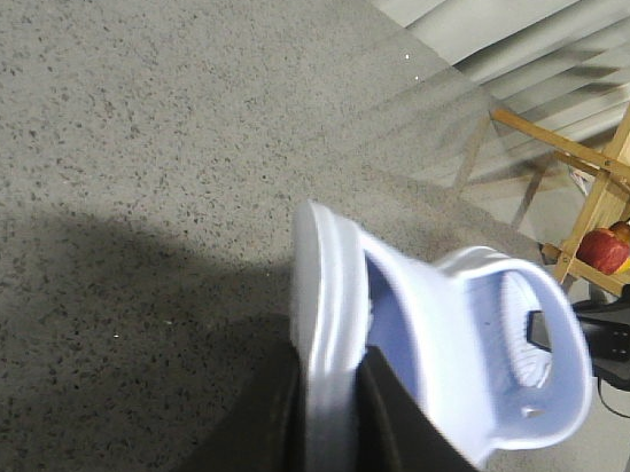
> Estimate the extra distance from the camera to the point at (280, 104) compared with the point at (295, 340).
Approximately 285 mm.
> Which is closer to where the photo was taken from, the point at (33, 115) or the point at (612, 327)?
The point at (33, 115).
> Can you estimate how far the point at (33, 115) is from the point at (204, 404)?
Approximately 141 mm.
